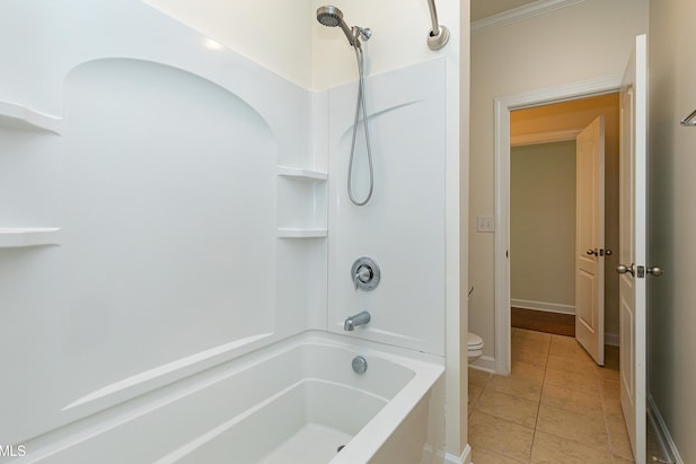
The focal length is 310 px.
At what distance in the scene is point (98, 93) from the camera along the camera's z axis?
97 centimetres

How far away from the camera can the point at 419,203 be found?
56.5 inches

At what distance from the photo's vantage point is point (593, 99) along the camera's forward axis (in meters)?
3.10

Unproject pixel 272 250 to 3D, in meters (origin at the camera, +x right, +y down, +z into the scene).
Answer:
(-0.37, 0.09, 1.53)

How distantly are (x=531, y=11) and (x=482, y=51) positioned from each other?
0.39 metres

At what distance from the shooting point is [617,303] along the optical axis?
2999 millimetres

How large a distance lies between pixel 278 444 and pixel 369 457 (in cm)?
78

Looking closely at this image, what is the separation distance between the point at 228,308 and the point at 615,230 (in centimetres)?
354

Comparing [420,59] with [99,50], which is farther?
[420,59]

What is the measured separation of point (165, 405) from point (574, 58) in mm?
3080

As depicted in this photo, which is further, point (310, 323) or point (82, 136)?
point (310, 323)

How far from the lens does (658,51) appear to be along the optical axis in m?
1.84

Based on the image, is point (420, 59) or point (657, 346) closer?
point (420, 59)

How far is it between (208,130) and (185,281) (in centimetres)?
60

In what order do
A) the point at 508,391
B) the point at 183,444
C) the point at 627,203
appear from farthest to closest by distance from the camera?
the point at 508,391, the point at 627,203, the point at 183,444

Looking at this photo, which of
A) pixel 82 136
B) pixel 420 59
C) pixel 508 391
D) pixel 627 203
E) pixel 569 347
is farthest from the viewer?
pixel 569 347

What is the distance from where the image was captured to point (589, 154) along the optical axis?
9.39ft

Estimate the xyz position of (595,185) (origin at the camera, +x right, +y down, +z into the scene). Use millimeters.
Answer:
(2163, -404, 2736)

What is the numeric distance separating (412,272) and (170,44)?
1298 mm

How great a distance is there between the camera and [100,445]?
95 cm

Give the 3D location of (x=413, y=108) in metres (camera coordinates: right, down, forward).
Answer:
(0.30, -0.56, 1.44)

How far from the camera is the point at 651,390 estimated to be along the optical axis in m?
1.93

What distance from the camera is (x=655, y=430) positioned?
1.71 m
